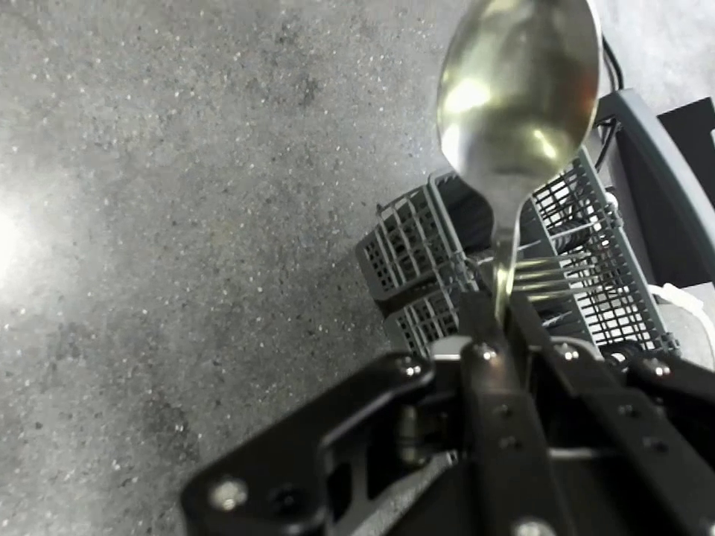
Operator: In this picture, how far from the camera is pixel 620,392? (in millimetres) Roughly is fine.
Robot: 101 mm
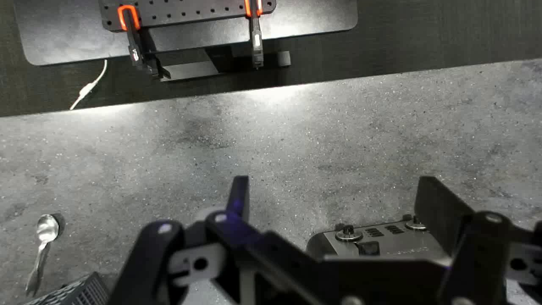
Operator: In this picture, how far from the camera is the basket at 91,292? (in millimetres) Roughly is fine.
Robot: 555 mm
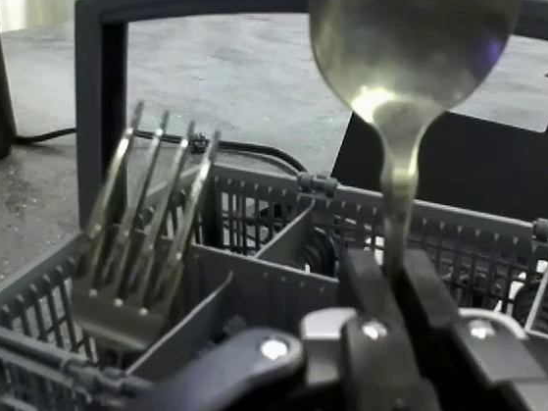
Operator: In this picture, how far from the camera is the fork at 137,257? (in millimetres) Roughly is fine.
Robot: 269 mm
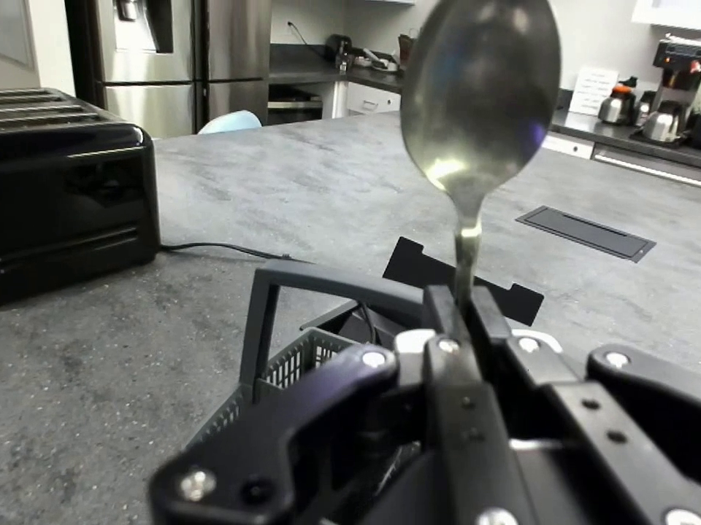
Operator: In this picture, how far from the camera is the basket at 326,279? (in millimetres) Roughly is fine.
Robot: 294 mm
